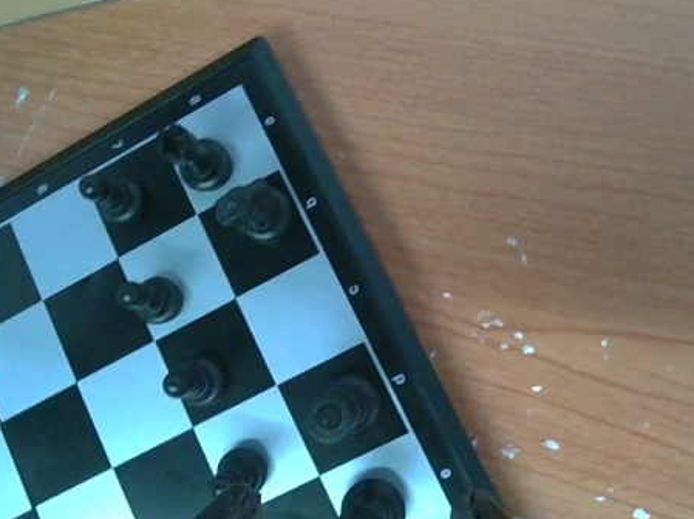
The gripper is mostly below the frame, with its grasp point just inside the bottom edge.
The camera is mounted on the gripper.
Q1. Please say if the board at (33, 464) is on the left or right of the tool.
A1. left

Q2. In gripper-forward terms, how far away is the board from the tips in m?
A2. 0.086

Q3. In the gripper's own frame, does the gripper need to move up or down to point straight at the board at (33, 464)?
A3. down

